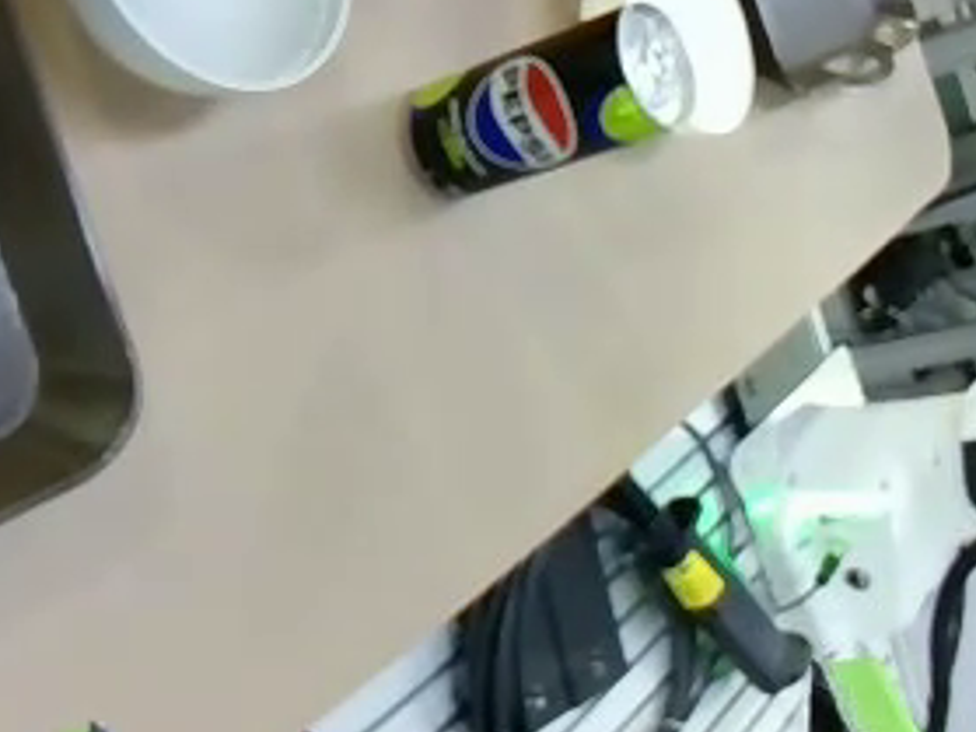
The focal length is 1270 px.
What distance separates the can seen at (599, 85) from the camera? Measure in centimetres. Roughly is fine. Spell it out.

Forty-six centimetres

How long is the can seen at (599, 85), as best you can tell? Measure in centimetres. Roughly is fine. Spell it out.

Twelve centimetres

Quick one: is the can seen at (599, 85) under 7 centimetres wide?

Yes

